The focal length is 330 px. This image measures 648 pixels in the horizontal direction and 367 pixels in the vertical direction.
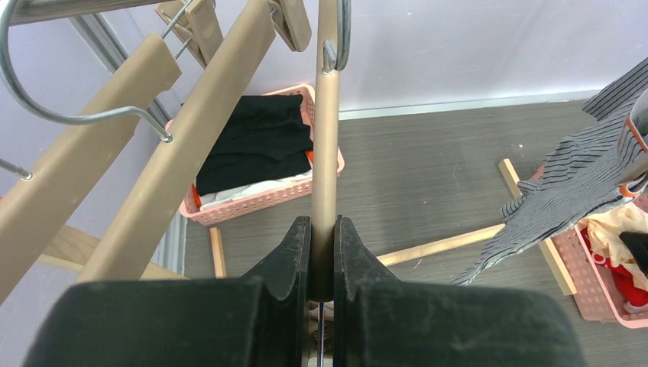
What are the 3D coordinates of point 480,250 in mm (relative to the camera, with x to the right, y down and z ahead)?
(295, 122, 619)

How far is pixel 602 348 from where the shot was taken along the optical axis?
0.550m

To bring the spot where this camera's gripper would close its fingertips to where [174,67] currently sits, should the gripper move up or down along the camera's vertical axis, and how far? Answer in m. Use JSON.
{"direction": "up", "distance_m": 0.093}

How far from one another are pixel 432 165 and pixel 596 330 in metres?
0.401

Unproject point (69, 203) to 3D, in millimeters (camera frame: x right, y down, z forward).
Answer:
(-126, 9, 163)

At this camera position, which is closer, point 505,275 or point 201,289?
point 201,289

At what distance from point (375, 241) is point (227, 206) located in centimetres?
28.0

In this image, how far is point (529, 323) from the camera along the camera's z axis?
3.2 centimetres

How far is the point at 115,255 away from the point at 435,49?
2.083 feet

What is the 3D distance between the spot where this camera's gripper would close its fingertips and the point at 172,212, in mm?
76

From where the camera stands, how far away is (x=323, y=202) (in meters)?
0.123

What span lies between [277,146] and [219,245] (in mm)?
213

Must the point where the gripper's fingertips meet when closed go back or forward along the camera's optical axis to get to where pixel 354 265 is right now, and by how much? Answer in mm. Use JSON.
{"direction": "back", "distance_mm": 61}

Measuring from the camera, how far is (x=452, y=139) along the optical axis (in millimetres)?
722

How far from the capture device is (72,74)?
0.451m

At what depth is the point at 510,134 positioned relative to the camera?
72.8 cm

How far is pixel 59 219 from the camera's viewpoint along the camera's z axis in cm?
16.0

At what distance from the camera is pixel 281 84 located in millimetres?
660

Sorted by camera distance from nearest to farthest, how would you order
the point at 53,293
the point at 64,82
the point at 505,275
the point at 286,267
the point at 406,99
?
the point at 286,267 < the point at 53,293 < the point at 64,82 < the point at 505,275 < the point at 406,99

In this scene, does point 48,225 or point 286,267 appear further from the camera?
point 48,225

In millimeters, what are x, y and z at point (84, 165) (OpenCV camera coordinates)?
(-122, -10, 166)

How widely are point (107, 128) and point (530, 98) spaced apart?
0.867m

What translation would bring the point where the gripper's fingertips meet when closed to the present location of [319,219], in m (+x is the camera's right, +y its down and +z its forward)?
(0.001, -0.005, -0.028)

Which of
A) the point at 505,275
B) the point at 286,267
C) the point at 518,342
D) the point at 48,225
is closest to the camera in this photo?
the point at 518,342

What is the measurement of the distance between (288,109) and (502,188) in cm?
46.3

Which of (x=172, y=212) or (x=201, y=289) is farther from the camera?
(x=172, y=212)

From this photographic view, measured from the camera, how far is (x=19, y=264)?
0.147 m
